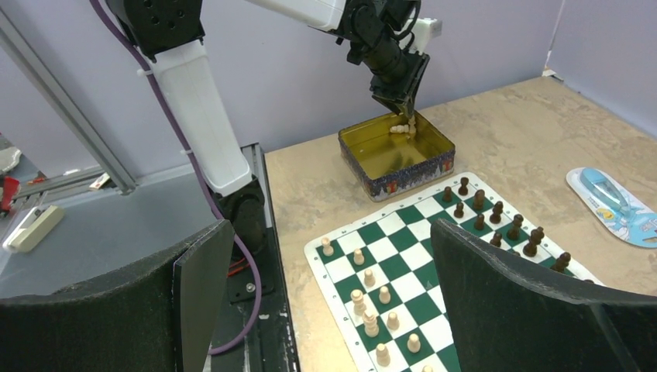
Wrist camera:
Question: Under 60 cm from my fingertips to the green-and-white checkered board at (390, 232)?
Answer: Yes

